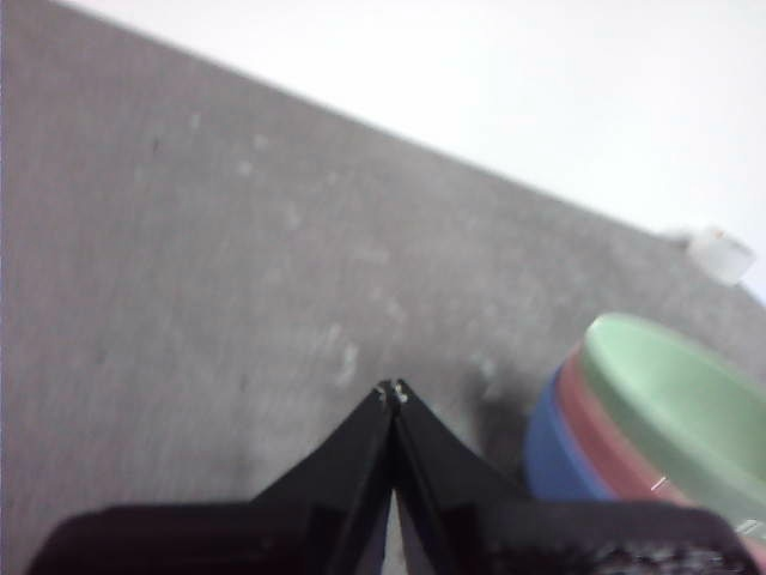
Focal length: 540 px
The green bowl seen at x=689, y=412 — how far ahead of the fingertips along the approach axis (centimetres)? Round it.
=> 20 cm.
Where is the blue bowl seen at x=559, y=472 relative to my fingertips, in my own frame (centimetres)? Round it.
=> Right by 8 cm, down by 11 cm, forward by 11 cm.
Lateral offset direction of the green bowl seen at x=689, y=412 relative to the TCP: left or right?
=> Right.
